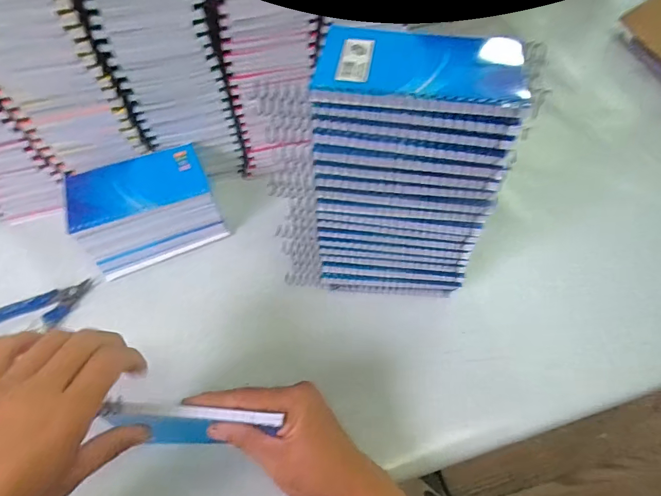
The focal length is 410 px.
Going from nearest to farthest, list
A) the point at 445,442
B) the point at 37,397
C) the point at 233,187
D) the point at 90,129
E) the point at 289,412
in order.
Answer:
the point at 37,397, the point at 289,412, the point at 445,442, the point at 90,129, the point at 233,187

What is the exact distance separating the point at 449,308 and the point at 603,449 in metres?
0.780

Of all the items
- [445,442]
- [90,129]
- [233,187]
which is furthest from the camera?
[233,187]

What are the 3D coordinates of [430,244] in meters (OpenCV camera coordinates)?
(0.082, -0.003, 0.332)

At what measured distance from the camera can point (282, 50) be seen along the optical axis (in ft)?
1.311

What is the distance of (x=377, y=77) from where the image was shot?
0.846 ft

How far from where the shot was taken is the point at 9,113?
370mm

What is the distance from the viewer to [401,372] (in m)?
0.363

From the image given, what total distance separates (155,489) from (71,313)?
0.191 metres

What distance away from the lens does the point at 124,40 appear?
1.129 feet

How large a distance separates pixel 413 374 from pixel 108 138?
0.375 meters

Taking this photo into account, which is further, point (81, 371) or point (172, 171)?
point (172, 171)

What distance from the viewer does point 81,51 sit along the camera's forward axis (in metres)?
0.343

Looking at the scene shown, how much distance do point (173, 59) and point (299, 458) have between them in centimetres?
34.6

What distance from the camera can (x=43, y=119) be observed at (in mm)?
378

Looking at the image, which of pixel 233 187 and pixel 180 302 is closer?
pixel 180 302

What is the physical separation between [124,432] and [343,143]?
0.235 m

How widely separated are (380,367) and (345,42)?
26.4cm

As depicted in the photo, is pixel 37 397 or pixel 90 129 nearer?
pixel 37 397

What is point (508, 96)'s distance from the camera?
23.7 centimetres

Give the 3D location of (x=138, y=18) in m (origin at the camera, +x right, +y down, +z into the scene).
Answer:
(-0.158, -0.188, 0.336)

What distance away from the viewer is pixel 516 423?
0.340 m

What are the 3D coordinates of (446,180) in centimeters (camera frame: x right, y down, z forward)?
(7.9, -4.6, 27.9)
